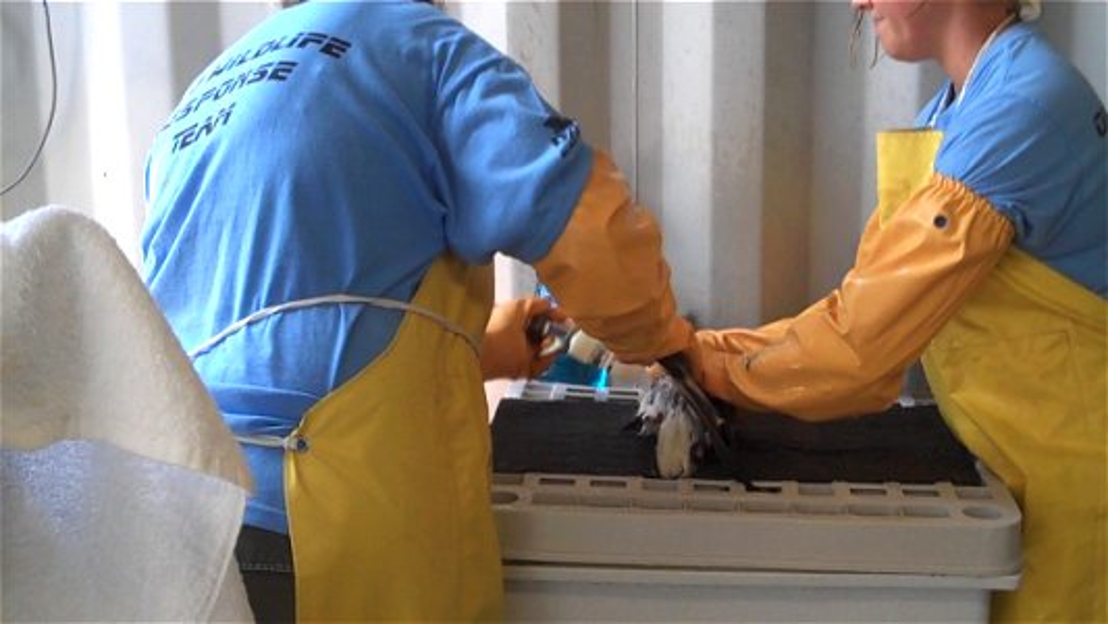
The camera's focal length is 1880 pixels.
[INFO] camera range to the yellow rubber glove at (865, 313): 2.75 meters
[INFO] depth gap the spot at pixel (539, 431) vs the spot at pixel (506, 167): 0.56 meters
[INFO] depth of the black rubber mat: 2.95 meters
[INFO] the spot at pixel (628, 487) z-depth: 2.73 meters
[INFO] distance from the black rubber mat at (751, 442) to the yellow rubber glove at (865, 313): 0.32 meters
[INFO] the spot at pixel (657, 113) depth value: 3.41 meters
[INFO] range the spot at pixel (628, 487) to the spot at pixel (657, 113): 0.92 meters
[INFO] line length the spot at pixel (506, 167) to the spot at pixel (539, 431): 0.67 meters
